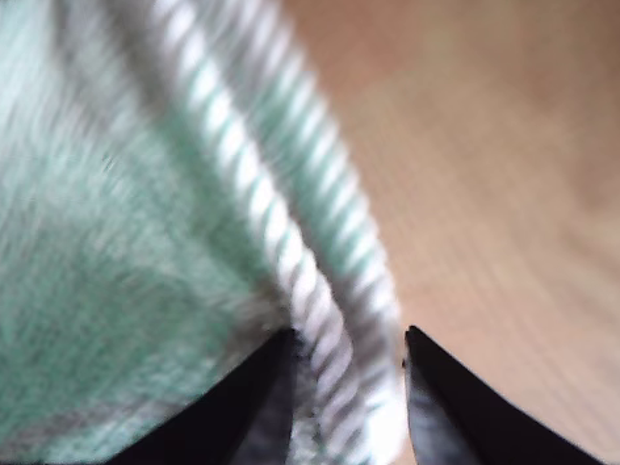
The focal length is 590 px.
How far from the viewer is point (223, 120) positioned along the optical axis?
147 mm

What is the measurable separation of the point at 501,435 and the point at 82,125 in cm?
11.5

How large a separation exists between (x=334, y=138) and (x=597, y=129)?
0.262ft

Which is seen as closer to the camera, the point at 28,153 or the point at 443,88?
the point at 28,153

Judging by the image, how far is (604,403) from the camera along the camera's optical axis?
0.552ft

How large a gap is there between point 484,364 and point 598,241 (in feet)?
0.165

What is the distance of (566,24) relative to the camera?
0.576ft

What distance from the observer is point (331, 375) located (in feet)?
0.476

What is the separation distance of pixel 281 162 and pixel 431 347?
0.062 meters

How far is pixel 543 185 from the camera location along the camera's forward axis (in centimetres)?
17.1

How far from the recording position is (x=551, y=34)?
175 mm

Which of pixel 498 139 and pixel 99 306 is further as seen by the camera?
pixel 498 139

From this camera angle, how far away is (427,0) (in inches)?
6.73

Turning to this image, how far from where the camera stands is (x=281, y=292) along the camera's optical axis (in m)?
0.146

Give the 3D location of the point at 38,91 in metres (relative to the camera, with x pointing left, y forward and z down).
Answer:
(0.064, 0.144, -0.033)

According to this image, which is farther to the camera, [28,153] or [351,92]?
[351,92]

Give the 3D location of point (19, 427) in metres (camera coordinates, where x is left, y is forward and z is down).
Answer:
(0.065, 0.139, 0.044)

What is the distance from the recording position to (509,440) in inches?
3.26

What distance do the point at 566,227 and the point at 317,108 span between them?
0.081 m

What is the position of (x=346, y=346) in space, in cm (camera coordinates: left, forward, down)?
(-0.9, 14.7, 2.8)

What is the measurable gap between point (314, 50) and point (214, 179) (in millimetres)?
49
